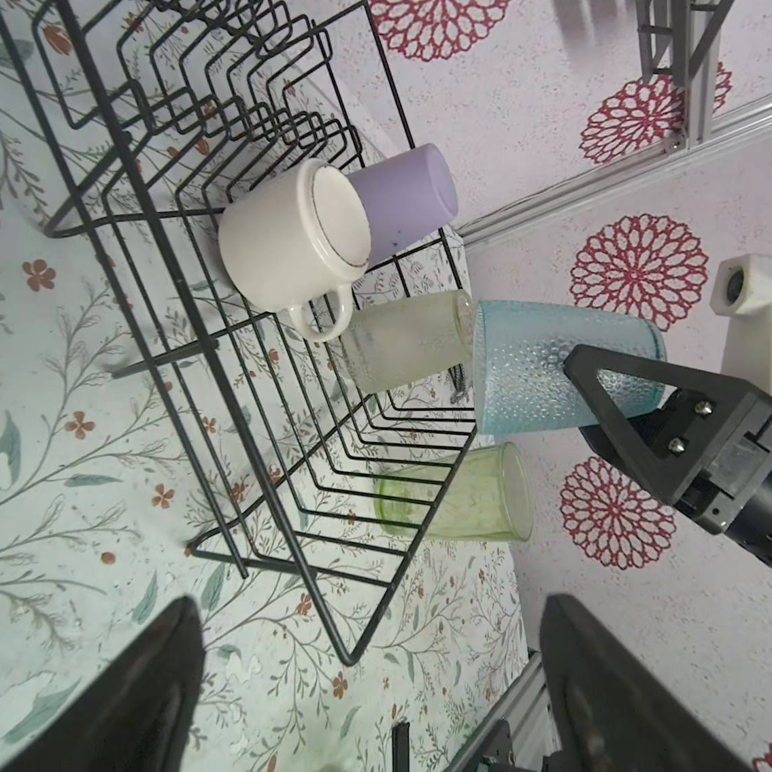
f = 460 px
If I put my fingers on the right side of the white mug, from the camera's view, are they between the white mug and the green tumbler at column 487, row 509?
yes
If this photo were rotated 90 degrees counterclockwise, would the green tumbler at column 487, row 509 end up above or below the white mug?
above
